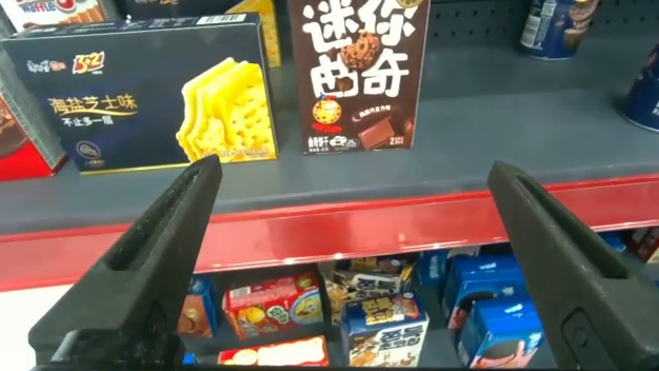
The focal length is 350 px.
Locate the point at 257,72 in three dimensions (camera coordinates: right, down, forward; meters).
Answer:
(-0.048, -0.076, 0.231)

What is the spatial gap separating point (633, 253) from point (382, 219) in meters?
0.757

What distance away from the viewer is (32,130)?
0.258m

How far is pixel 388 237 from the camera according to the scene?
0.245 meters

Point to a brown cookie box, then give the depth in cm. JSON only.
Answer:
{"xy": [357, 70], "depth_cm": 23.9}

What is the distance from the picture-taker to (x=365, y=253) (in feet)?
0.807

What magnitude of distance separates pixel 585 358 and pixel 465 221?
0.178 meters

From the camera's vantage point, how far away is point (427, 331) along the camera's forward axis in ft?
1.932

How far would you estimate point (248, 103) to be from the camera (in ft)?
0.805

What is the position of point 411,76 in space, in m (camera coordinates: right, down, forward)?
(0.058, -0.078, 0.246)

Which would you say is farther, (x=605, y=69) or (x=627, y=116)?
(x=605, y=69)

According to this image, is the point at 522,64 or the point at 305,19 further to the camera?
the point at 522,64

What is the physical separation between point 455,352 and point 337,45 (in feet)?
1.753

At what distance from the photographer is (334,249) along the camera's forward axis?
9.63 inches

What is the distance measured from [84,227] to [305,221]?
158 millimetres

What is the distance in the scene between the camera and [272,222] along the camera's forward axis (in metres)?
0.237

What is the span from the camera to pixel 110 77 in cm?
22.8

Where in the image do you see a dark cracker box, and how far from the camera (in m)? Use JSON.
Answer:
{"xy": [148, 96], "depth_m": 0.237}

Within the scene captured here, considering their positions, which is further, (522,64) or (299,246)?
(522,64)
